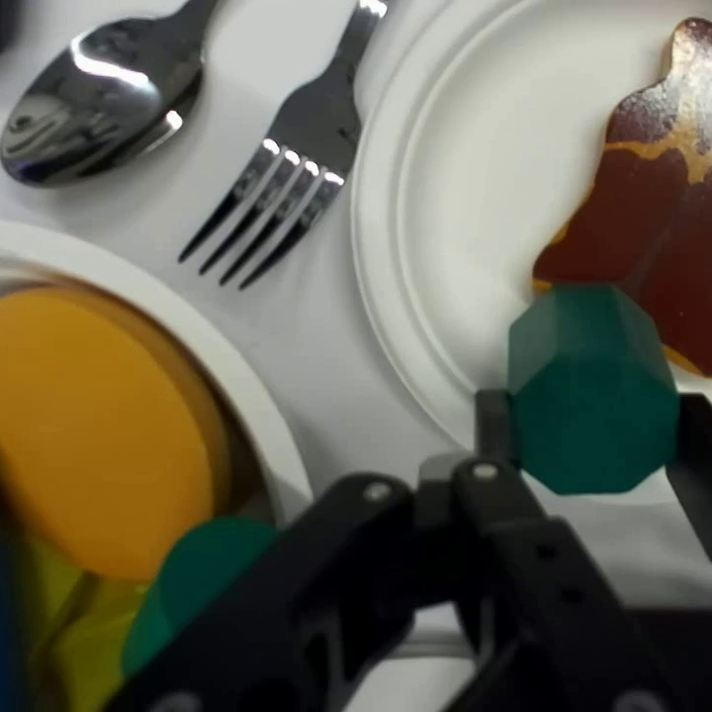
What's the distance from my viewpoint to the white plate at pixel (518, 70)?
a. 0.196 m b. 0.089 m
a.
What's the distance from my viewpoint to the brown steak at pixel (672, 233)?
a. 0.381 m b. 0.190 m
b.
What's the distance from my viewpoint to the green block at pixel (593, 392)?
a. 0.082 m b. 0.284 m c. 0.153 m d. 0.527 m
c.
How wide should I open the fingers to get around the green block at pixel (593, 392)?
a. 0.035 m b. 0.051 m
a.
